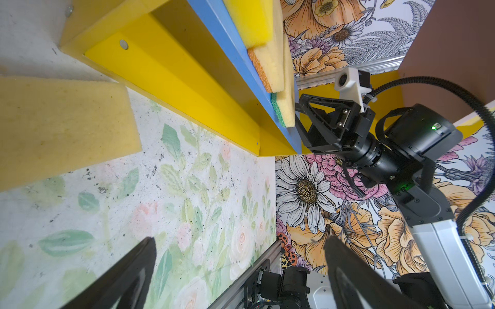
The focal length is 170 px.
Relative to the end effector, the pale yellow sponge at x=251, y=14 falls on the right.
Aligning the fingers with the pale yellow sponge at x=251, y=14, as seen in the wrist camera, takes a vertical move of 0.114 m up.
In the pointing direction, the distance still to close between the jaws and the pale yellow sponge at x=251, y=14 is 0.103 m.
